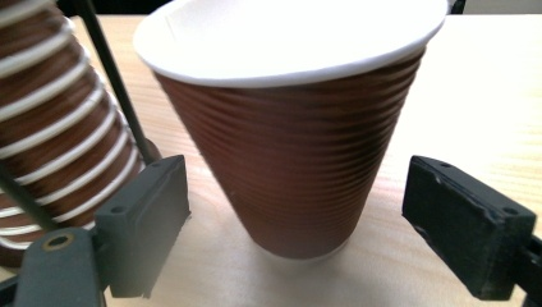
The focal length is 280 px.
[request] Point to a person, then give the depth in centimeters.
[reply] not found
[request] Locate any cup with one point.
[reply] (288, 146)
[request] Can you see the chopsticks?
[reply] no
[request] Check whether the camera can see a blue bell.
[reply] no
